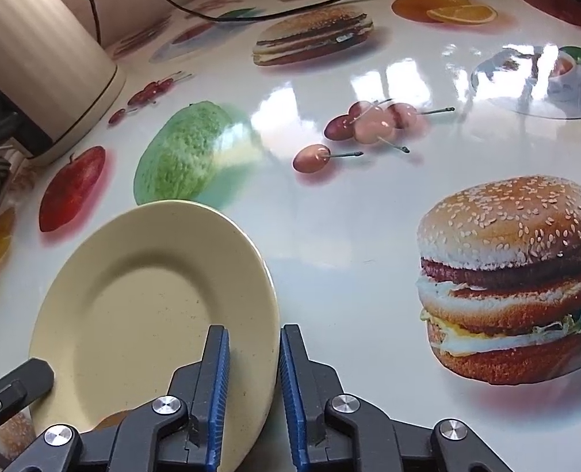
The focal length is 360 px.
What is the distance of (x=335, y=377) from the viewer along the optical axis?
0.307ft

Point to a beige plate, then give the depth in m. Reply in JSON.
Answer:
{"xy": [157, 303], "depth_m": 0.152}

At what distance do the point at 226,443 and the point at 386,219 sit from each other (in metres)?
0.106

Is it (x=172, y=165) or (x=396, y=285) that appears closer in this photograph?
(x=396, y=285)

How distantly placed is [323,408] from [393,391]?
0.044 metres

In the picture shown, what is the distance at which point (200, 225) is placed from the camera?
0.504ft

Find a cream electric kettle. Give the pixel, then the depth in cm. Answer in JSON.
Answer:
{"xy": [14, 54], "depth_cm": 20.1}

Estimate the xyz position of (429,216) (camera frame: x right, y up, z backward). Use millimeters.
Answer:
(58, 8, -138)

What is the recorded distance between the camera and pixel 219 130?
0.210 m

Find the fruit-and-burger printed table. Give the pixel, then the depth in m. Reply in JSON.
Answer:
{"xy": [364, 210], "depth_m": 0.150}

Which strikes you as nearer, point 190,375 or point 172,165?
point 190,375

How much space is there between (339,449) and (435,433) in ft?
0.075

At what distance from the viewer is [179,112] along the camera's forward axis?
0.783 ft

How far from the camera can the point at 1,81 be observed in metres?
0.206

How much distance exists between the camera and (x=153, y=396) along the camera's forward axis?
13.0cm

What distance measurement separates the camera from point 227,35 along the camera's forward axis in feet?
0.928

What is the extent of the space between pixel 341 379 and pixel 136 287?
0.106 meters

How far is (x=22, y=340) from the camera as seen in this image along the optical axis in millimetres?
187

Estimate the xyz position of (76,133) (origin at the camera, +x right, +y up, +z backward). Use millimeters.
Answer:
(-200, 99, -280)

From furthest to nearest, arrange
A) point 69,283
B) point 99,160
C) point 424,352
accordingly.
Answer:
point 99,160 > point 69,283 > point 424,352
